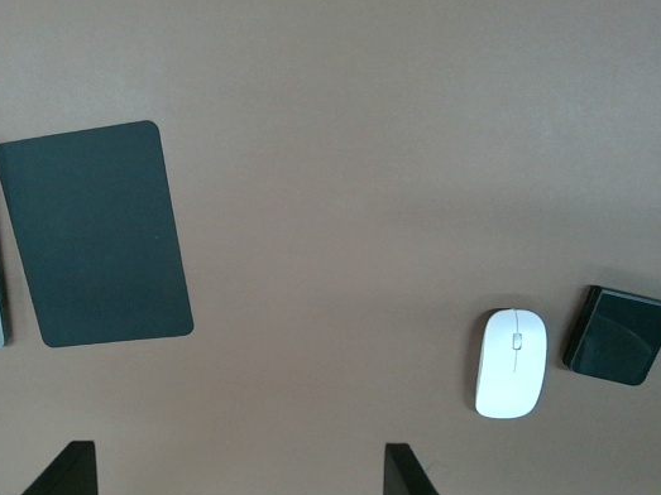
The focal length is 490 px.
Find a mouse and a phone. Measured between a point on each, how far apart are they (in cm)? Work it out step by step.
Mouse: at (513, 363), depth ≈ 44.9 cm
Phone: at (618, 335), depth ≈ 44.9 cm
Difference in the image plane ≈ 10.1 cm
Depth difference = 44.9 - 44.9 = 0.0 cm
Straight-line distance = √(difference in the image plane² + depth difference²) = √(10.1² + 0.0²) = 10.1 cm
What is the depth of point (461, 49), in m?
0.409
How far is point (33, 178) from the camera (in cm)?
46.6
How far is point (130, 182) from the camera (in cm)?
45.9
